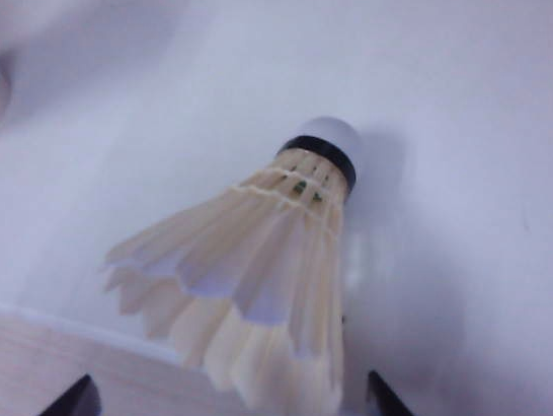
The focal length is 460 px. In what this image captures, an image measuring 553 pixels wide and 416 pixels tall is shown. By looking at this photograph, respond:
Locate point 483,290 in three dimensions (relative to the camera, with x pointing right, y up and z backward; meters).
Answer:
(0.061, -0.024, -0.137)

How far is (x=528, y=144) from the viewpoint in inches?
6.17

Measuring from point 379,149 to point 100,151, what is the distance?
0.120 meters

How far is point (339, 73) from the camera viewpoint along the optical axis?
7.65 inches

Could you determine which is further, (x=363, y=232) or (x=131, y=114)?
(x=131, y=114)

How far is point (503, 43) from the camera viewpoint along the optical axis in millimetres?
180

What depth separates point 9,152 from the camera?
0.703 feet

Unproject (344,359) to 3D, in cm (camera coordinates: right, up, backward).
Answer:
(2.0, -4.5, -13.8)

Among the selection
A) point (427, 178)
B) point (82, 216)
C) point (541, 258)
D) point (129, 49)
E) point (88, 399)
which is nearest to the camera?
point (88, 399)

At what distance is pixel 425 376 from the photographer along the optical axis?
5.15 inches

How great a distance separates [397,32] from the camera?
0.647 feet

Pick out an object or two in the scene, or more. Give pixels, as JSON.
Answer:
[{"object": "badminton", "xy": [263, 274]}]

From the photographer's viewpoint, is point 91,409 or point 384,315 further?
point 384,315

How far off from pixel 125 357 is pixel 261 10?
0.547 ft

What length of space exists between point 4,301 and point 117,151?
0.073 m

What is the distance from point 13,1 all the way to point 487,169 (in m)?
0.285

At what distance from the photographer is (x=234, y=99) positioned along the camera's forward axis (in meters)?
0.200

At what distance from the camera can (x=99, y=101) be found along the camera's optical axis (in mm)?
218
